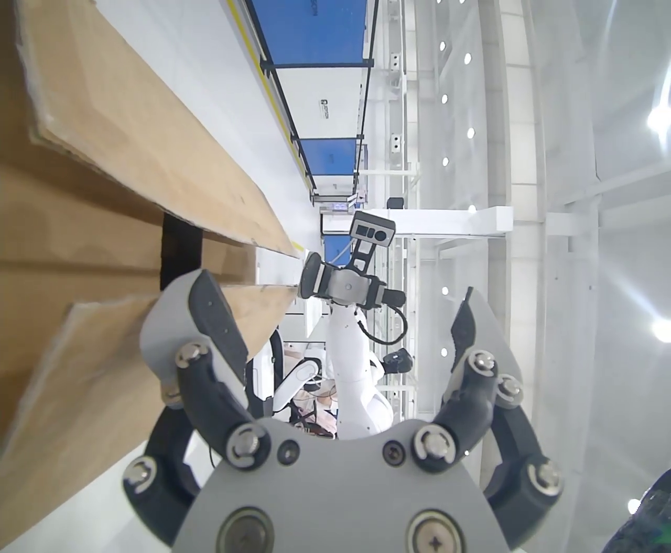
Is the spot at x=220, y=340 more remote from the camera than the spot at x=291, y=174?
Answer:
No
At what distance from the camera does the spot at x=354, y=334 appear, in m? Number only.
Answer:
0.49
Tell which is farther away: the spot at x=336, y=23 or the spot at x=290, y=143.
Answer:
spot at x=290, y=143
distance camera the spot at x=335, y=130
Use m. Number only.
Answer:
3.69
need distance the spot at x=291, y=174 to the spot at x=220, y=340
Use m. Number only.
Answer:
4.29
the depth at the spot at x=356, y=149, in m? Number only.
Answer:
4.24
